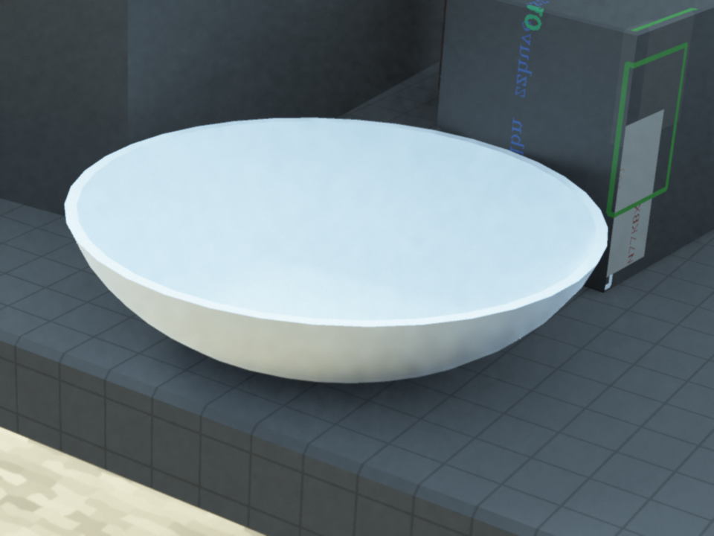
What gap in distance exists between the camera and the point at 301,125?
19.76 inches

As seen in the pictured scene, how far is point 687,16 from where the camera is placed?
472mm

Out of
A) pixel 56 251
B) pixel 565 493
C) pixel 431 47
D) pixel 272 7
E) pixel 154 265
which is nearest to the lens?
pixel 565 493

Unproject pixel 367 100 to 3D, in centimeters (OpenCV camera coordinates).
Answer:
(0.4, -6.3, 63.0)

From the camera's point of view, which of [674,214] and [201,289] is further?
[674,214]

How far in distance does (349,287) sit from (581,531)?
0.12 m

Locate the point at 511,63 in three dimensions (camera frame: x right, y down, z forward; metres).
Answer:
(0.044, -0.058, 0.480)

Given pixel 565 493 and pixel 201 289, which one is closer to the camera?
pixel 565 493

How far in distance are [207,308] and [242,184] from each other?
117mm

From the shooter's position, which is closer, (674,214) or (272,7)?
(674,214)

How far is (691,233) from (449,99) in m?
0.09

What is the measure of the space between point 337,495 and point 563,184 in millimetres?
122

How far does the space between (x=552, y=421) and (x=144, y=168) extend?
0.463 ft

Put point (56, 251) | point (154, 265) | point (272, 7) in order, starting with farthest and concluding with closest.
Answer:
point (272, 7) → point (56, 251) → point (154, 265)

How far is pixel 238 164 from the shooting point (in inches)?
19.49

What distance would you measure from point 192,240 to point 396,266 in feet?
0.19

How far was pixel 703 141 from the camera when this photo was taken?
1.657 ft

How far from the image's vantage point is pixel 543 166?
478mm

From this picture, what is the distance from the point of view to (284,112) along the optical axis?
57.4 centimetres

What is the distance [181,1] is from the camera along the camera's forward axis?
500 millimetres

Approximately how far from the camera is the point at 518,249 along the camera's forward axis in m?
0.47

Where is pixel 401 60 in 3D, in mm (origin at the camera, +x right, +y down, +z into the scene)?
(17, -80, 650)

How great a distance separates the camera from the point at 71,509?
1.65 meters
